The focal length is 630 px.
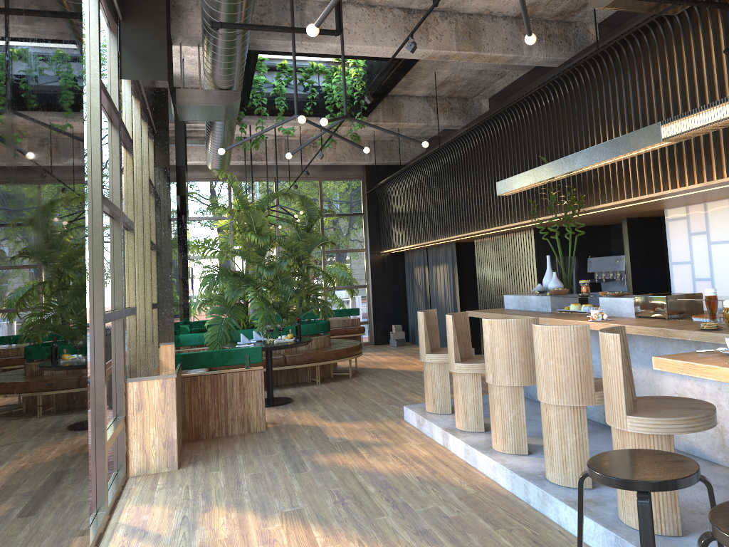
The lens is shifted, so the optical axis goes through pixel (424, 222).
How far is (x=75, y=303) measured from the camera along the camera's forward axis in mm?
1479

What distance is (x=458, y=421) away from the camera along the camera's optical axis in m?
5.38

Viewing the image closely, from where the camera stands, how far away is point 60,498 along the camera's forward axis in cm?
128

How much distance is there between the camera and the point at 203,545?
11.9 feet

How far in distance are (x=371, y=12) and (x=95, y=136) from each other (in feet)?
11.6

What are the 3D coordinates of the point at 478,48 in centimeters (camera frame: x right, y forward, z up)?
(62, 728, 201)

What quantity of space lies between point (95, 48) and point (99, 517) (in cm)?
309

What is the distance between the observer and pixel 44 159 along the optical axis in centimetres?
123

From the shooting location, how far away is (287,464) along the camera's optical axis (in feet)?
17.0

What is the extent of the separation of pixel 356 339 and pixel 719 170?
10.3 meters

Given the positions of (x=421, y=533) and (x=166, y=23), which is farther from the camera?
(x=166, y=23)

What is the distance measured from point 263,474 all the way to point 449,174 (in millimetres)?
6080

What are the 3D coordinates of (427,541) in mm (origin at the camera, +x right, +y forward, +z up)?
(18, 3502, -1765)

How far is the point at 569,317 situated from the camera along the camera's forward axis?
5.26 meters

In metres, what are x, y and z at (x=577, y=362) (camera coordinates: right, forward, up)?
(0.91, 3.79, -0.84)

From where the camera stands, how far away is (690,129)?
13.9ft

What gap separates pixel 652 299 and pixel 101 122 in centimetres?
410

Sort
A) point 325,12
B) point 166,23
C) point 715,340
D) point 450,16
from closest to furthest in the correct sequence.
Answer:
point 325,12 → point 715,340 → point 166,23 → point 450,16

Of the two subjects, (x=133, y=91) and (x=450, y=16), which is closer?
(x=133, y=91)

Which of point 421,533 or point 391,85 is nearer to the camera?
point 421,533

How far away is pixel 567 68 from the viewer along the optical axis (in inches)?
255

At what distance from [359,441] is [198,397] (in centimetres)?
173

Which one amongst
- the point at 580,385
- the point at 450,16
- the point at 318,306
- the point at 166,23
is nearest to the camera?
the point at 580,385
